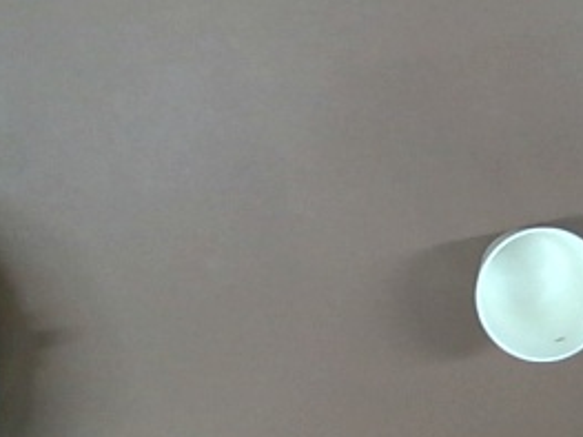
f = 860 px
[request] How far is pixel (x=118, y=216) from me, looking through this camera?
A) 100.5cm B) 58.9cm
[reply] B) 58.9cm
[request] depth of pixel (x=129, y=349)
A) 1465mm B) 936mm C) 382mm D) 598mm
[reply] D) 598mm
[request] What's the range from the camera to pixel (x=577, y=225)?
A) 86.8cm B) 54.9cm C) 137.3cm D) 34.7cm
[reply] B) 54.9cm
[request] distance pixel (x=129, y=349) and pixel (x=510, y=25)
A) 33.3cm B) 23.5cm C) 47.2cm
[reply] A) 33.3cm
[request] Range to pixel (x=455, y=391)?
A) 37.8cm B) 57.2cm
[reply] B) 57.2cm
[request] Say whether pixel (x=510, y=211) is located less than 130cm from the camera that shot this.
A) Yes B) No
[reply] A) Yes
